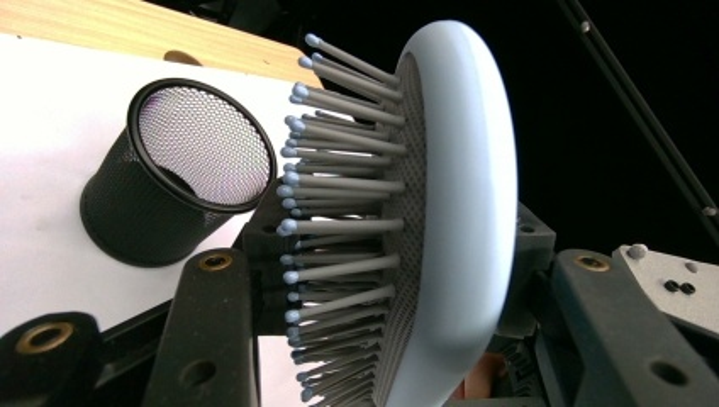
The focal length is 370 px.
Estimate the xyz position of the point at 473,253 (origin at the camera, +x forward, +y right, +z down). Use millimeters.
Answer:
(64, 20, 9)

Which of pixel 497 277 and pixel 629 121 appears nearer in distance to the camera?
pixel 497 277

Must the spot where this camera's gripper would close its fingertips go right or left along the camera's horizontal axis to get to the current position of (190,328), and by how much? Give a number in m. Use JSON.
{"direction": "left", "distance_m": 0.037}

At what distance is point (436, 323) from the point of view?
6.8 cm

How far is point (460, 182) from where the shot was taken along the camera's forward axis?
6.5cm

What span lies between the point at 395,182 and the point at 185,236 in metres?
0.189

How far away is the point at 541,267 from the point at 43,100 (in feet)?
1.045

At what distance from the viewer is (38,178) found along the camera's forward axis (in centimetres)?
22.8

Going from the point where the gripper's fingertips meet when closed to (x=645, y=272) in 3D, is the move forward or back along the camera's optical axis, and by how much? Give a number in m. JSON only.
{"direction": "forward", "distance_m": 0.031}

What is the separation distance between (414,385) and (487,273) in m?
0.031

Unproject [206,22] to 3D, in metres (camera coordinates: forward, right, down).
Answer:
(0.455, -0.191, -0.225)

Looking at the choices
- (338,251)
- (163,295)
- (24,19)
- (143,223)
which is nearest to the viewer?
(338,251)

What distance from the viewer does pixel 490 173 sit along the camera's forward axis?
0.064m

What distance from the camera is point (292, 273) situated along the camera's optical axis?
0.080m

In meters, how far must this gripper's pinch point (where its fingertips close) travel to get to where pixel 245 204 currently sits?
0.128

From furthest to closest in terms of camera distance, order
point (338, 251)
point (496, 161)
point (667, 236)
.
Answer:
1. point (667, 236)
2. point (338, 251)
3. point (496, 161)

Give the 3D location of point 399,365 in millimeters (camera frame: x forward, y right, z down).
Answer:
(77, 8, 34)

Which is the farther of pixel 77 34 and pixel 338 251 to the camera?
pixel 77 34

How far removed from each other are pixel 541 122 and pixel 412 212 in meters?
1.070

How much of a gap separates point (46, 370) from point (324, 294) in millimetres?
49

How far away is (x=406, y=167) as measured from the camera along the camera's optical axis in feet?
0.262

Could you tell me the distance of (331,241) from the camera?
3.42 inches

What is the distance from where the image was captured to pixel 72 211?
0.767 ft

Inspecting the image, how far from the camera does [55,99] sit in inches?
10.11

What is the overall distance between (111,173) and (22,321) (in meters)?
0.089

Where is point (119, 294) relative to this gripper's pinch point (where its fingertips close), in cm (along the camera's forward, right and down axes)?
(12.1, -16.3, 5.6)

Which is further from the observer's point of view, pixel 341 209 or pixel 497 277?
pixel 341 209
